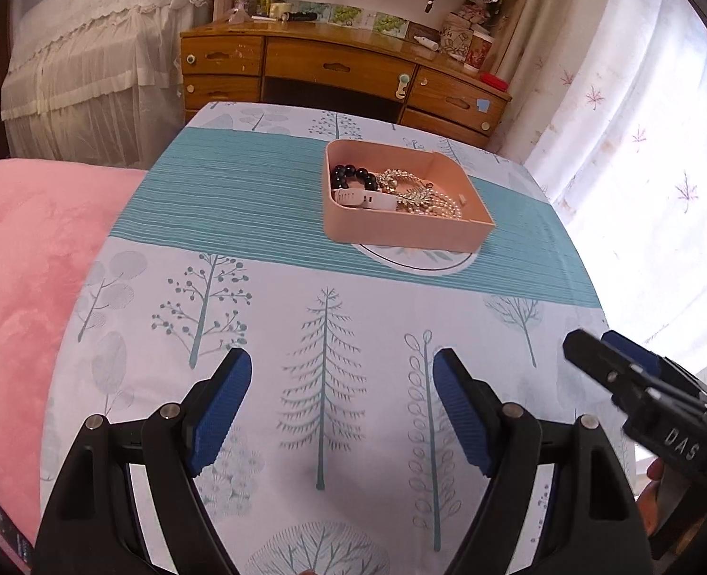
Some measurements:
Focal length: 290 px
Need depth of pixel (121,99) from the camera. In cm, please. Just the number.
66.7
Ranking pixel (349,65) and pixel (414,439) by distance from the camera, which comes out farther?
pixel (349,65)
Please tell me the depth of pixel (158,378) as seen from the camera. In cm, please. Just the number.
17.4
Figure out whether pixel (351,37) or pixel (320,340) is nearer the camera.
pixel (320,340)
Checking: how far is pixel (376,152) from my camera right now, in cm? Just the number.
33.1
